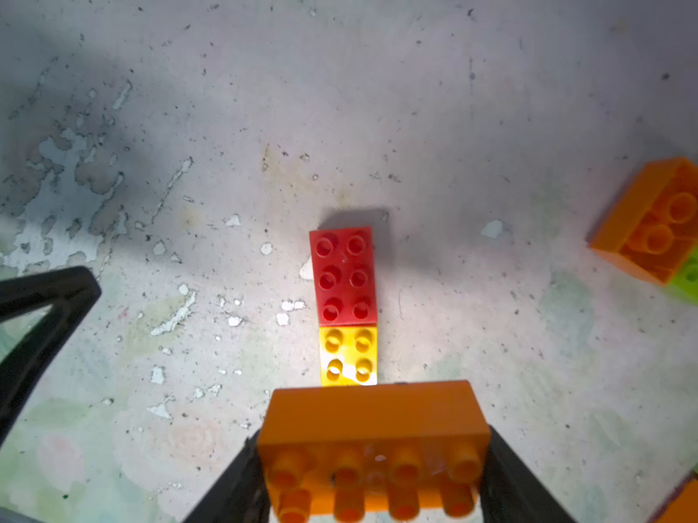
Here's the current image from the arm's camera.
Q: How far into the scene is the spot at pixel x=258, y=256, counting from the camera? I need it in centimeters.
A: Around 17.9 cm.
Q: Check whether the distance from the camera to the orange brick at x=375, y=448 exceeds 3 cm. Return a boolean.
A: True
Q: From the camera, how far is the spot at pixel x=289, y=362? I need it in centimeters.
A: The spot at pixel x=289, y=362 sits about 18.7 cm away.
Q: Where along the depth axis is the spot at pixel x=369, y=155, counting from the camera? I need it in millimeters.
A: The camera is 163 mm from the spot at pixel x=369, y=155.
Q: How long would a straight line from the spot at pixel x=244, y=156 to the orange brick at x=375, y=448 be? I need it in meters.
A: About 0.154 m, straight-line.
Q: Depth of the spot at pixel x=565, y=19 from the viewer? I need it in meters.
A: I'd say 0.143 m.
